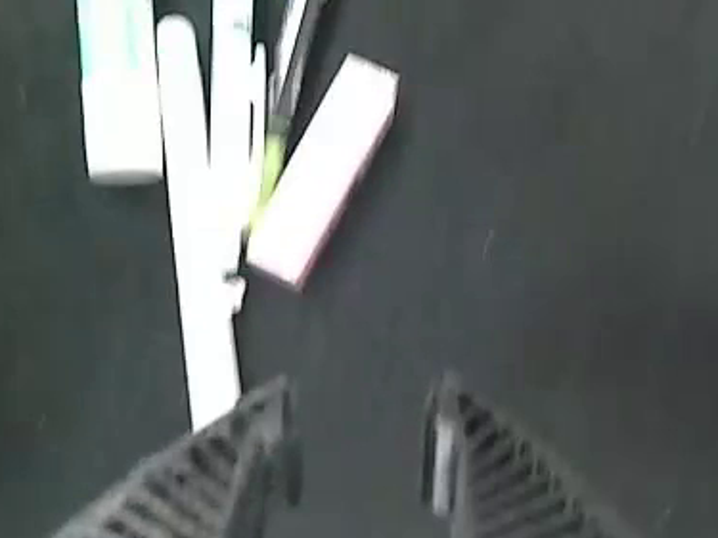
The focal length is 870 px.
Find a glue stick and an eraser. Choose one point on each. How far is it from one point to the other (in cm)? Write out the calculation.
Glue stick: at (113, 22), depth ~ 24.1 cm
Eraser: at (318, 171), depth ~ 24.6 cm
Offset in the image plane ~ 7.0 cm
Depth offset = 24.6 - 24.1 = 0.5 cm
Total distance = sqrt(offset in the image plane**2 + depth offset**2) = sqrt(7.0**2 + 0.5**2) = 7.0 cm
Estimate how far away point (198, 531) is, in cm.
10.5
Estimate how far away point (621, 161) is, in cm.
25.9
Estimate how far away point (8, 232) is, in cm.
24.6
